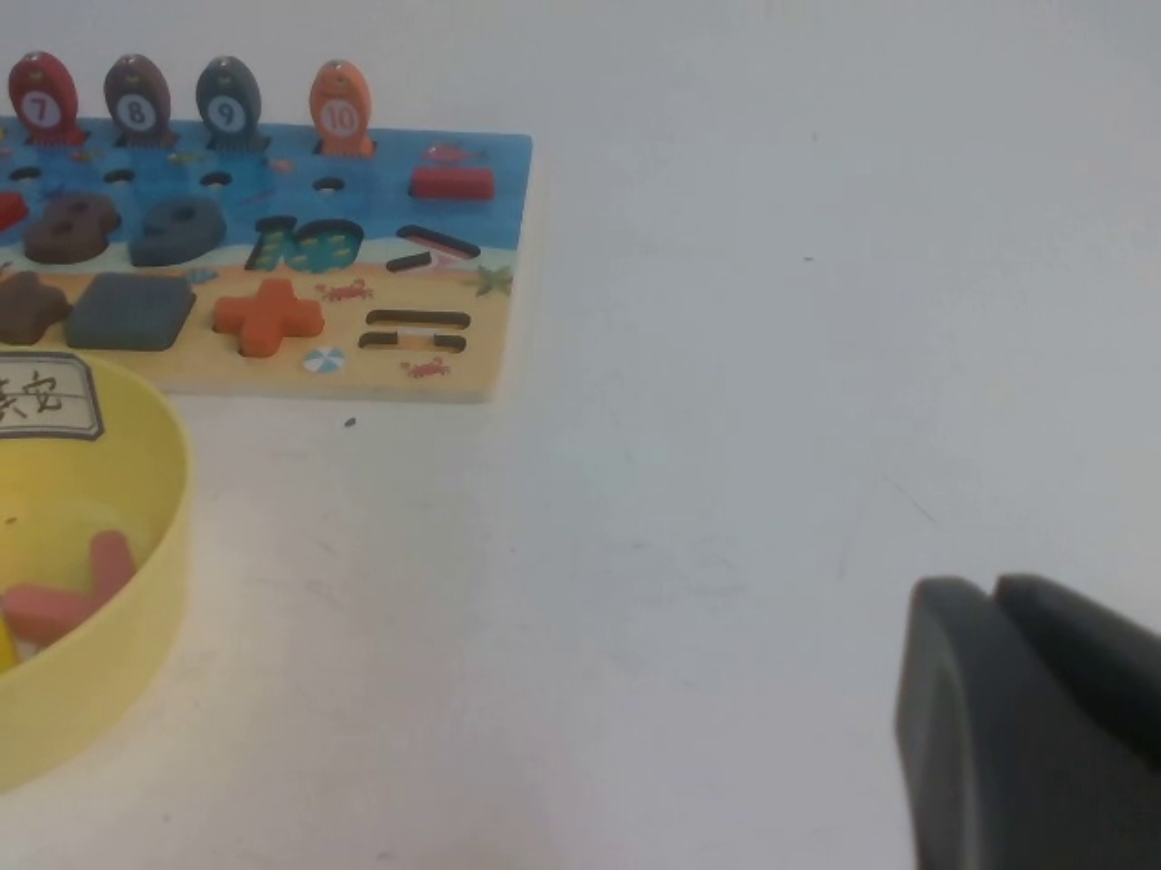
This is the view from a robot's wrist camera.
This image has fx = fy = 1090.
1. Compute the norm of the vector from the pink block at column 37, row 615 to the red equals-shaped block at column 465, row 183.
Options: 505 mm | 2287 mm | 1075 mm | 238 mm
238 mm
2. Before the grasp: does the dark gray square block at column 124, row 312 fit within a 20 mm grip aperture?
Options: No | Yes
No
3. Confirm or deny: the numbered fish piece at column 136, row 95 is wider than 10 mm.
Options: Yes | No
Yes
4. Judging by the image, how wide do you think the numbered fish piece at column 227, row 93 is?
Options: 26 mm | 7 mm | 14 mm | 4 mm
26 mm
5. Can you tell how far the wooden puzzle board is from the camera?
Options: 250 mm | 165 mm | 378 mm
378 mm
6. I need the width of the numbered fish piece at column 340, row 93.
24 mm
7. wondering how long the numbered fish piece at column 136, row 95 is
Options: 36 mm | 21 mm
36 mm
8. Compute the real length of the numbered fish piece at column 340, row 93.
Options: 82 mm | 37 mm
37 mm
